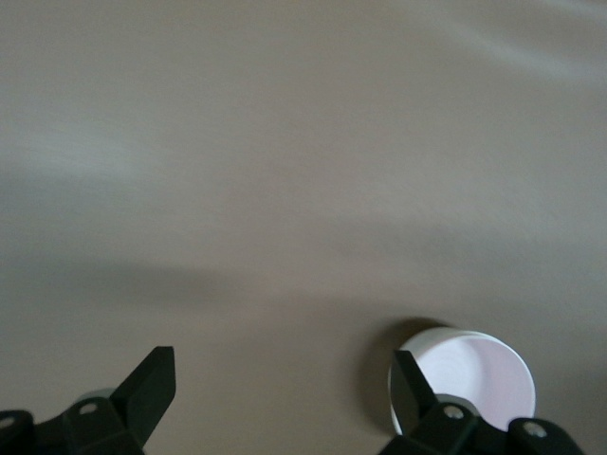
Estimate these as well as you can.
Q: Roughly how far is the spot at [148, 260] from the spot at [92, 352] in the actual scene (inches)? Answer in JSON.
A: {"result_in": 3.5}
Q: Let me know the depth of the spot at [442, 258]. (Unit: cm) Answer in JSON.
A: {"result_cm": 32.6}
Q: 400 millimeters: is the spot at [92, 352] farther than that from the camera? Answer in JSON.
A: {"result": false}
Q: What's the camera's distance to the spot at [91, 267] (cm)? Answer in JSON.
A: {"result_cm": 30.0}
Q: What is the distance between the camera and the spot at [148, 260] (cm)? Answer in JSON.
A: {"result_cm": 30.4}
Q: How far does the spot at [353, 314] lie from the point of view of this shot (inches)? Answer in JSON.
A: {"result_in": 12.7}
